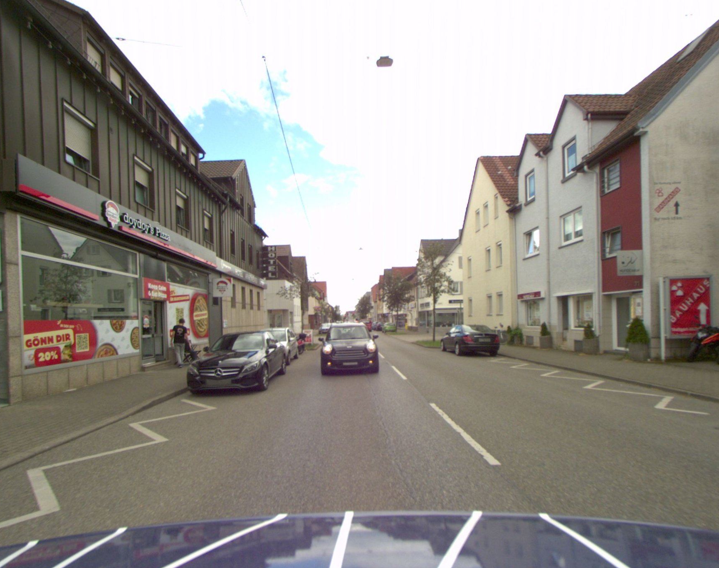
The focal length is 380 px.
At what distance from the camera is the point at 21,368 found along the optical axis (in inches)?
283

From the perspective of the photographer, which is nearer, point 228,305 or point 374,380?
point 374,380

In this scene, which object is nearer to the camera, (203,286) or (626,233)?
(626,233)

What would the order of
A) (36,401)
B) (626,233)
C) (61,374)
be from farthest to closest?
(626,233)
(61,374)
(36,401)

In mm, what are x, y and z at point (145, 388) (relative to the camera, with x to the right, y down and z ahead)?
(-5680, 2781, 9662)

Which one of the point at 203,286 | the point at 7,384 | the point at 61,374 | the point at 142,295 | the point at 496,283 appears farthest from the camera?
the point at 496,283

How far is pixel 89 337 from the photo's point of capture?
9.22 meters

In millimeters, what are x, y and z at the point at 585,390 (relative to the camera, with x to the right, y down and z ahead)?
(5463, 2607, 9068)

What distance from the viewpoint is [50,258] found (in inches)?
447

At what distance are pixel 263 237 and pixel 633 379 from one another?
25296 millimetres

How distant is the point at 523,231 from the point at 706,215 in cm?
888

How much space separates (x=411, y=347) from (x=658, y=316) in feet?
43.8

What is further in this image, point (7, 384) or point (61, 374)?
point (61, 374)

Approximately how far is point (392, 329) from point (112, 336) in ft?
141

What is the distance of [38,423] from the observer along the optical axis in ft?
20.4

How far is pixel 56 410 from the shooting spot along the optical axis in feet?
23.2

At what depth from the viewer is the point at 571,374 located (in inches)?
456

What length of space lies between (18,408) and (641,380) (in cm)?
1419

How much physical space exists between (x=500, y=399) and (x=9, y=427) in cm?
908

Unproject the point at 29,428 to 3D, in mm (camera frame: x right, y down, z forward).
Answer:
(-5508, 2405, 5955)

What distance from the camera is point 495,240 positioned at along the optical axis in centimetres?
2380

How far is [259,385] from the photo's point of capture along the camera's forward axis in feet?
27.7

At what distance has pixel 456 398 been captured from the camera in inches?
317
